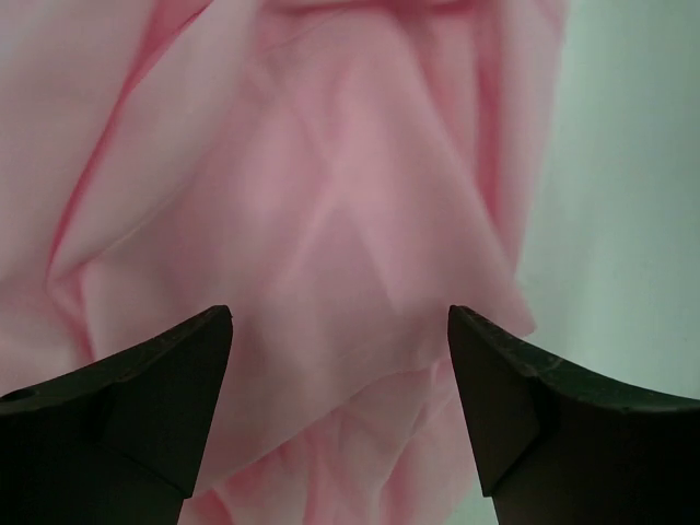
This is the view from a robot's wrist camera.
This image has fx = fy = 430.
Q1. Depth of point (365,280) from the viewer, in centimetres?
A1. 15.8 centimetres

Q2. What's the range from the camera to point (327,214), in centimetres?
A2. 15.6 centimetres

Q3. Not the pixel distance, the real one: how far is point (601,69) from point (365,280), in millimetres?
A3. 118 millimetres

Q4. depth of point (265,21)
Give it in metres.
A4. 0.142 metres

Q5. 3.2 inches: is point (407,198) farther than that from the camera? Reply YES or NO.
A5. YES

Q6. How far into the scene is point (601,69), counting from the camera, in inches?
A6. 6.2 inches

